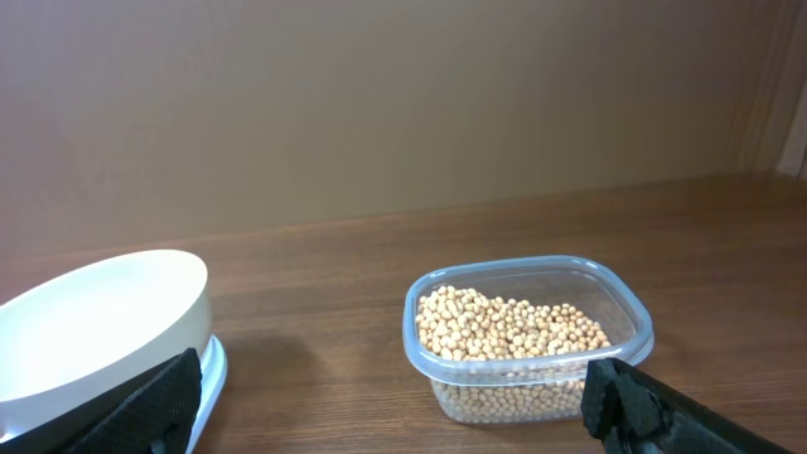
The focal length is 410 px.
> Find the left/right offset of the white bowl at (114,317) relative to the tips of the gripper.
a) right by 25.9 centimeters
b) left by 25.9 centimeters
b
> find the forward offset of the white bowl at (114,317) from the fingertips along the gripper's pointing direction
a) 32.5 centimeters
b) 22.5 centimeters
b
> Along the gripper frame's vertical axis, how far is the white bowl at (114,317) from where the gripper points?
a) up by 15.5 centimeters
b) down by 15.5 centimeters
b
